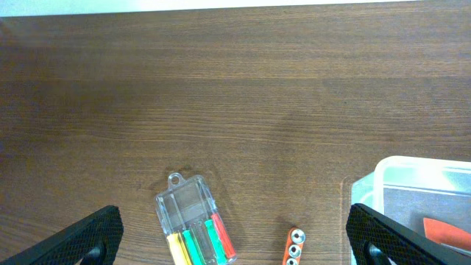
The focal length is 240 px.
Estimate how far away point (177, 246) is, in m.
0.294
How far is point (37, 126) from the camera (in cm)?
38.6
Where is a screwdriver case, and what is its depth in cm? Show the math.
Location: (200, 245)
Opposite edges: (164, 233), (217, 211)
Size in pixels = √((217 − 164)² + (233 − 211)²) = 57 px
Physical size ≈ 7.3 cm
Distance = focal length × physical size ÷ size in pixels = 240 × 7.3 ÷ 57 = 30.7 cm
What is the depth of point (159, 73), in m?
0.397
